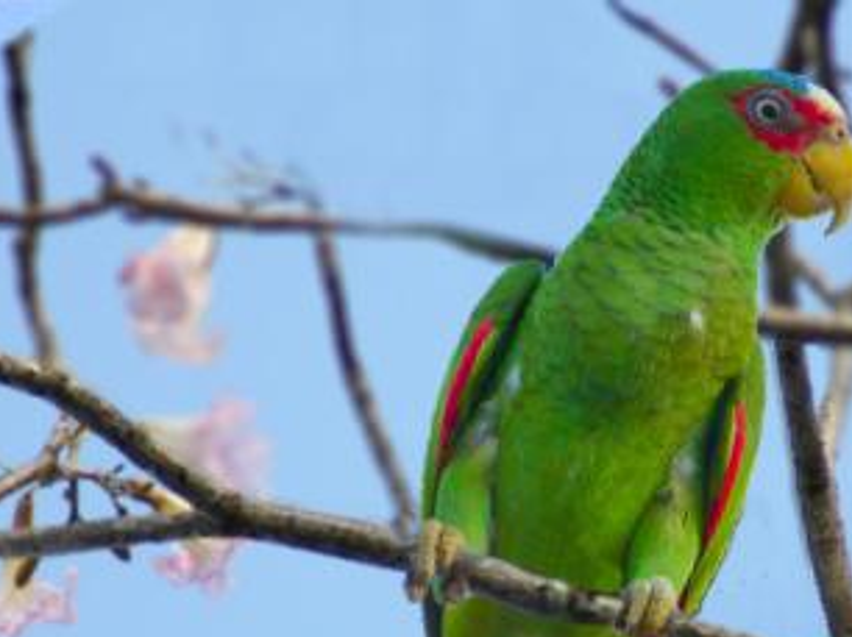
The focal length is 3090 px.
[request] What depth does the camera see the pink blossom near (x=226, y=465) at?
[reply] approximately 82.1 cm
